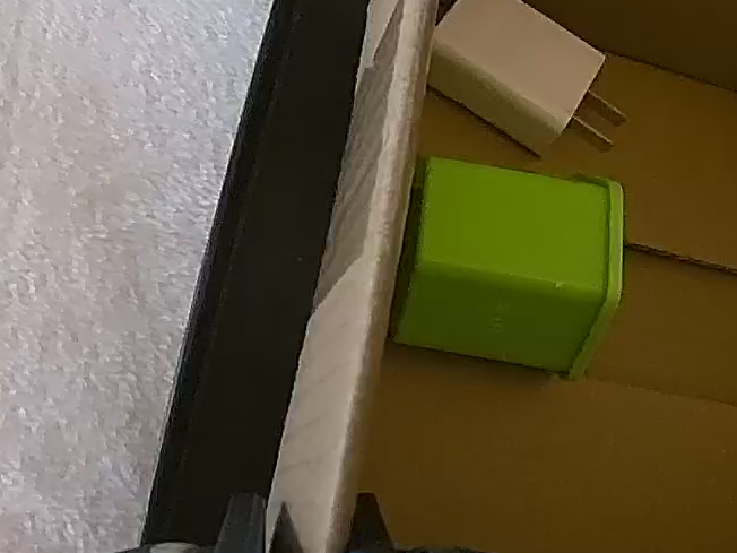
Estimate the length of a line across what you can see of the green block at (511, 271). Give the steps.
Actual span ~ 4.6 cm
Endpoints: (499, 359), (525, 172)
Apparent span = sqrt((525 - 499)**2 + (359 - 172)**2) = 189 px
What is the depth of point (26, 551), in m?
0.20
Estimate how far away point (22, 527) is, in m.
0.21
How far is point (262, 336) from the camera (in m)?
0.22
